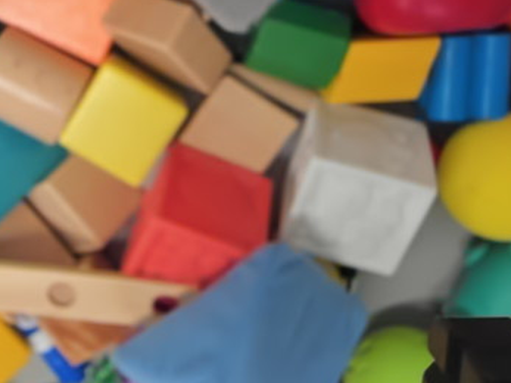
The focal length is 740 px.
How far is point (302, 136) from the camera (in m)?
0.371
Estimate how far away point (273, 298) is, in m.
0.313
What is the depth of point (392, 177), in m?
0.324
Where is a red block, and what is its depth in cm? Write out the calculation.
Location: (206, 205)
Endpoints: (185, 282), (223, 160)
Size in pixels = √((223 - 185)² + (282 - 160)²) = 128 px
Physical size ≈ 6.3 cm
Distance from the camera = focal length · physical size / size in pixels = 740 · 6.3 / 128 = 36.4 cm
